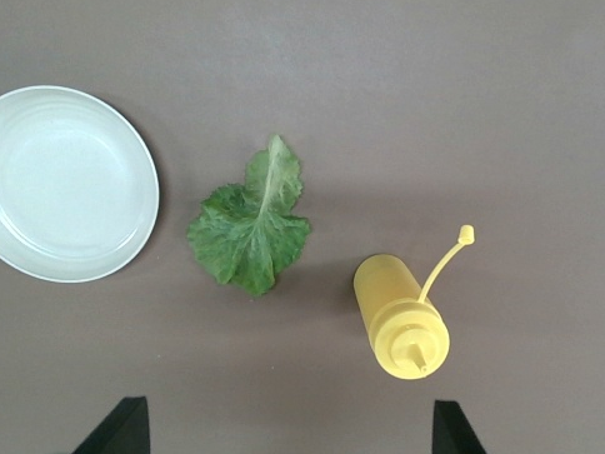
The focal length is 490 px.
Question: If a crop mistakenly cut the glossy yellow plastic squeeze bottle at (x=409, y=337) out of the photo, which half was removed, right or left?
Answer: Right.

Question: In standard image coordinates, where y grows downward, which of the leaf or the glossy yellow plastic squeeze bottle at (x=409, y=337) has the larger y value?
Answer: The glossy yellow plastic squeeze bottle.

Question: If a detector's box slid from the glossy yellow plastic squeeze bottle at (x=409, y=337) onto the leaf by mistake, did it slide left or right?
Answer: Left.

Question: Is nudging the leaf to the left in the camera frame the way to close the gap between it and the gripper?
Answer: No.

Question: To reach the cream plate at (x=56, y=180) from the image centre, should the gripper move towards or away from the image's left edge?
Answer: Towards.

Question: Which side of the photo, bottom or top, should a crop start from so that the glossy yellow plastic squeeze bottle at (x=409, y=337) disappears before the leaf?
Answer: Bottom.

